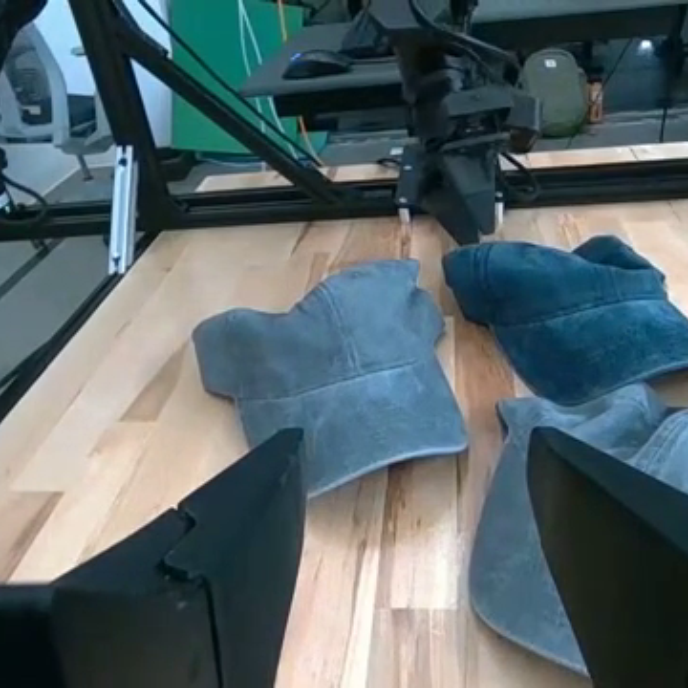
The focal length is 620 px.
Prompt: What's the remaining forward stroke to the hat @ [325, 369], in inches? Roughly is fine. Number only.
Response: 11

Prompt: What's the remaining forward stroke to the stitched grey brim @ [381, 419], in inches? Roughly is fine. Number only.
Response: 10

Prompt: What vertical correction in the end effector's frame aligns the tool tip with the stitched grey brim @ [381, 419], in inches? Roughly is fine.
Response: down 5

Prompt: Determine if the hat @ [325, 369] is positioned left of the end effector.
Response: yes

